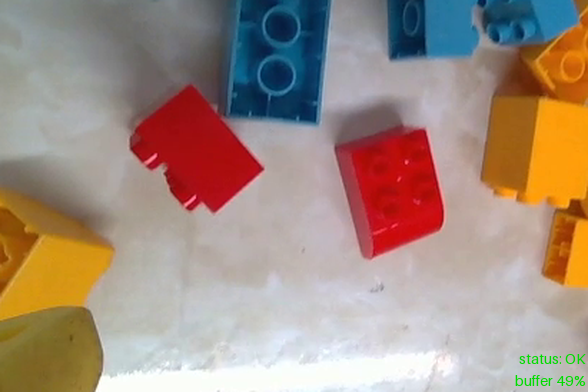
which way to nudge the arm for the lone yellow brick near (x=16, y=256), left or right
left
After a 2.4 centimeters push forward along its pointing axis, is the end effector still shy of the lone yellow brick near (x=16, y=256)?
Yes.
